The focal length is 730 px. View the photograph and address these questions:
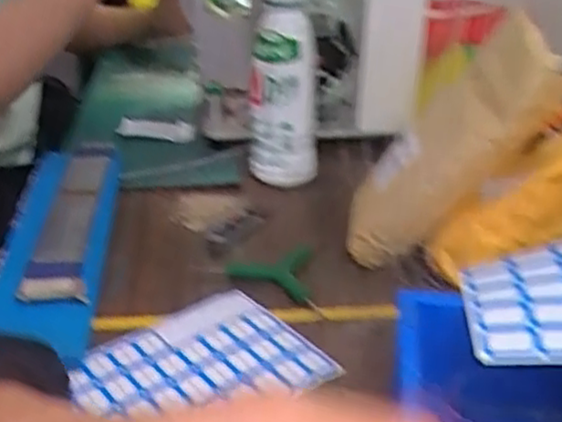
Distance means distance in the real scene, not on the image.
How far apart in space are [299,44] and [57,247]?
0.292 m

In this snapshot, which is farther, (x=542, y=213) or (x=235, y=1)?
(x=235, y=1)

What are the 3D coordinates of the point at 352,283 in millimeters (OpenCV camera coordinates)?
(61, 62, 623)

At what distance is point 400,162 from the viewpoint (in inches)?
25.47

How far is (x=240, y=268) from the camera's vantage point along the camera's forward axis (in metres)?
0.605

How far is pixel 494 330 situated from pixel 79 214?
0.389 metres

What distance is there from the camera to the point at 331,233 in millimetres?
641

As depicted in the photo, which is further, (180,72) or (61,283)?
(180,72)

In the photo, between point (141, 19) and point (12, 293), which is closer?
point (12, 293)

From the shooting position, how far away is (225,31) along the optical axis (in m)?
0.864

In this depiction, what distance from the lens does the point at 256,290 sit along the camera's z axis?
0.579m

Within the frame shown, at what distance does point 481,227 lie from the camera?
548 millimetres

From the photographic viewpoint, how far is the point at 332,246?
0.635 metres

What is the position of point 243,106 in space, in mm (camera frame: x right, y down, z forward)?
(-44, -120, 839)

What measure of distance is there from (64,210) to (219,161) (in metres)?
0.224

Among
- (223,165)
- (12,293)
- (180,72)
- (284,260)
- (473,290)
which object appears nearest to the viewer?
(473,290)

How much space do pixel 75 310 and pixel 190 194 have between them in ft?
0.714

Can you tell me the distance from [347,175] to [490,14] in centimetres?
35.0

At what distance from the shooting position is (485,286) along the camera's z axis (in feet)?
1.445

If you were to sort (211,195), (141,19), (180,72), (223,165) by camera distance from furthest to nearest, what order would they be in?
(141,19)
(180,72)
(223,165)
(211,195)

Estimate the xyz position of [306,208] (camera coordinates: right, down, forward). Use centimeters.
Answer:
(2.5, -0.2, 71.8)

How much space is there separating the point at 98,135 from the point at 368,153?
310mm

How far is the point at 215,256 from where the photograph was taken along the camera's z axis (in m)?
0.629
